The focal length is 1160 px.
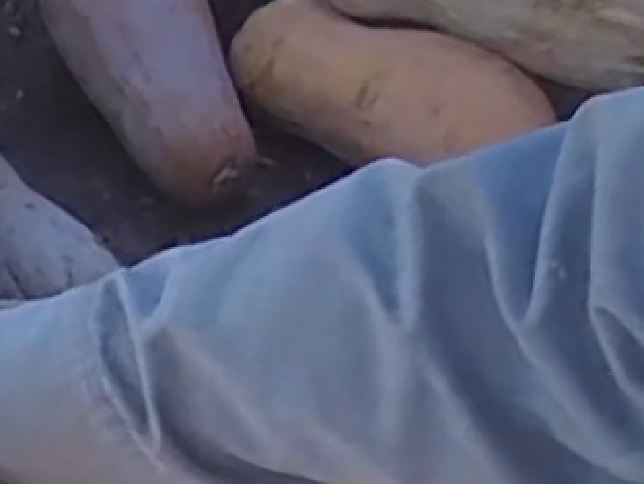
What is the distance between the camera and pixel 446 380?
38.3cm

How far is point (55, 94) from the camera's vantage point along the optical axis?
1285mm

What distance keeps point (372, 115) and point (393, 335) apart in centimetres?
74.2

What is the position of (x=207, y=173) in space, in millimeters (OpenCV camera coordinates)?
(-113, -67, 1145)

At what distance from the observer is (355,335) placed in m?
0.386

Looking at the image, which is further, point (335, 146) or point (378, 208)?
point (335, 146)

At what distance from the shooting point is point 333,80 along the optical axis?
114.8cm

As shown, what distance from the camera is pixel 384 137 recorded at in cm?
111.3

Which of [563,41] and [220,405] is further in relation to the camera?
[563,41]

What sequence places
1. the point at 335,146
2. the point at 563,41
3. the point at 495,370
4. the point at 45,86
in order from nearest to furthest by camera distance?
1. the point at 495,370
2. the point at 563,41
3. the point at 335,146
4. the point at 45,86

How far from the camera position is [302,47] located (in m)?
1.167

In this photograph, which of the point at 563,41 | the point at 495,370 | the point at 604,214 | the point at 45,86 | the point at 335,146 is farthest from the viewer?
the point at 45,86

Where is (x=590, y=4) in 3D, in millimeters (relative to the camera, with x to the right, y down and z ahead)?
(232, -205, 1013)

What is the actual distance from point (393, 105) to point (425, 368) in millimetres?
747

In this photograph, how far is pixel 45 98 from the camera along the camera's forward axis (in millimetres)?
1274

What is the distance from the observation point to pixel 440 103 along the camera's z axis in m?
1.110

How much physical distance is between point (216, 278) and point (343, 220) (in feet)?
0.161

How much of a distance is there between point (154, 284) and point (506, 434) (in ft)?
0.443

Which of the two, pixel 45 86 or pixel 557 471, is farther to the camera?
pixel 45 86

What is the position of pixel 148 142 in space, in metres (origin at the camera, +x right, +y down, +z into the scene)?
(-0.169, -0.097, 1.133)

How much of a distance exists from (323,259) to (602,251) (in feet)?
0.312

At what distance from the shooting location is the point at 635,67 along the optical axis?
1046mm

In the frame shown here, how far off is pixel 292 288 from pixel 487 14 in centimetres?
76.9
